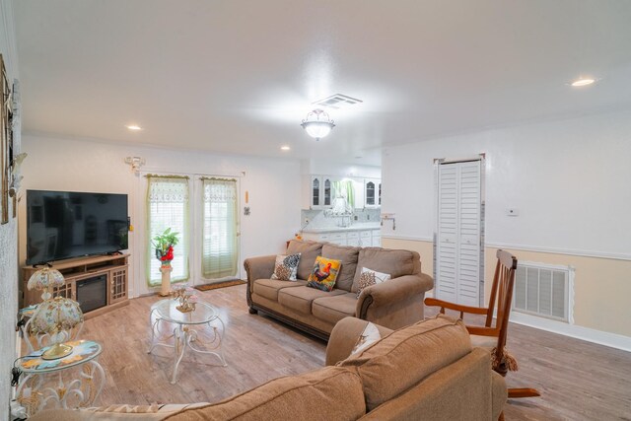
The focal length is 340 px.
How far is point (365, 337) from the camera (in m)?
1.65
